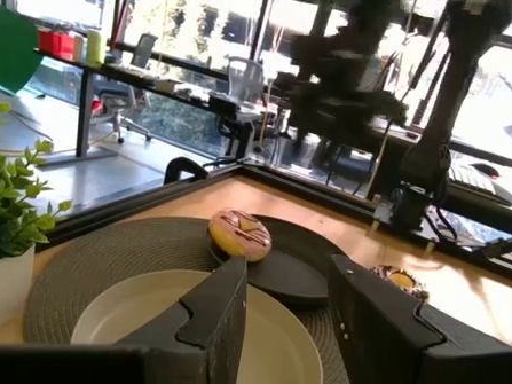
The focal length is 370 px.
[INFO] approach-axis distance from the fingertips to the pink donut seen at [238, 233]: 0.315 m.
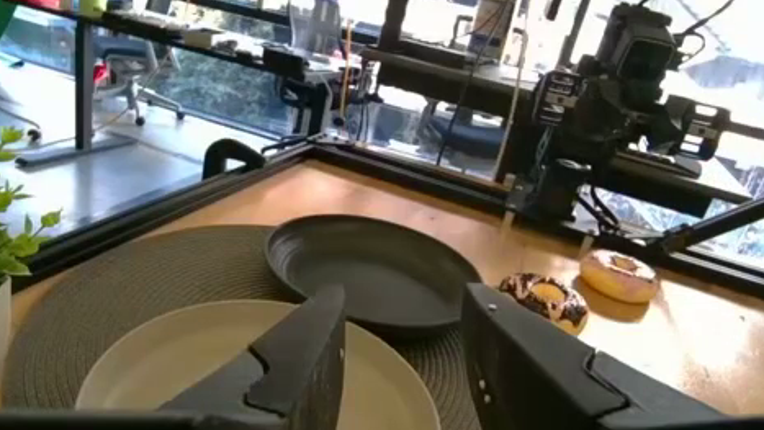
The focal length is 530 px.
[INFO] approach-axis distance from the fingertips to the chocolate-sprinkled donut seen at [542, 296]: 0.338 m.
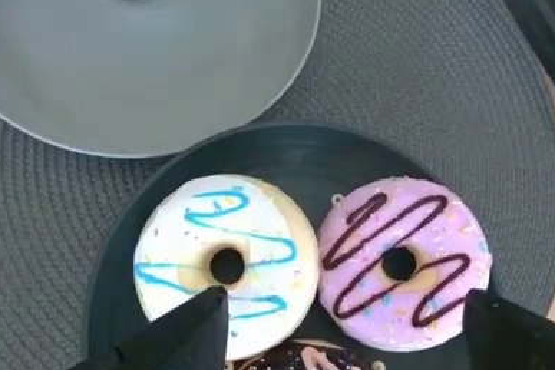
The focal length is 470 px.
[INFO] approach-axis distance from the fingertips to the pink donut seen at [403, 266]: 0.109 m.
